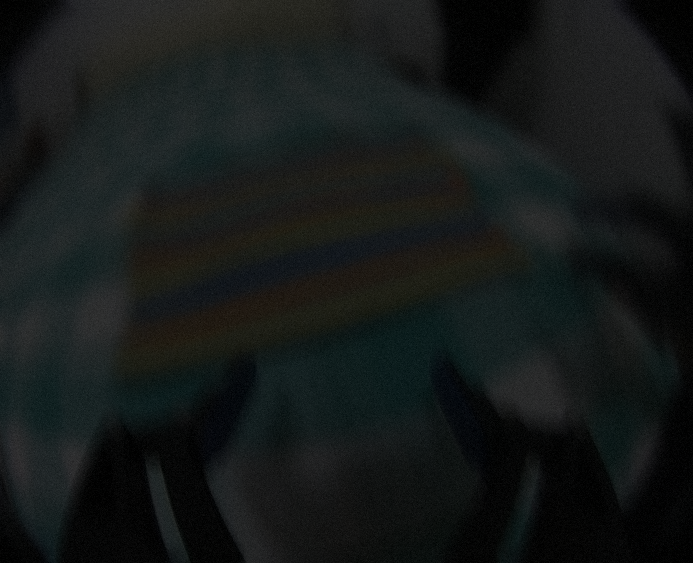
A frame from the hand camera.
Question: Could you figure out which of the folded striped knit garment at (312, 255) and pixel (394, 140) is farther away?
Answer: pixel (394, 140)

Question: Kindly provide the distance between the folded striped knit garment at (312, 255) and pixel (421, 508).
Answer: approx. 20.3 centimeters

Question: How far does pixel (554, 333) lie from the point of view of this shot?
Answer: approx. 17.3 centimeters

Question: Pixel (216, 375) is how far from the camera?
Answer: approx. 16.1 centimeters

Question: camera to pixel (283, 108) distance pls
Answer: approx. 44.6 centimeters

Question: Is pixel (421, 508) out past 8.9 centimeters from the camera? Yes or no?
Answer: yes

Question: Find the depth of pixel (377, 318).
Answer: approx. 18.8 centimeters

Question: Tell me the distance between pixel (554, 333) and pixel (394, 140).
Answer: approx. 31.7 centimeters

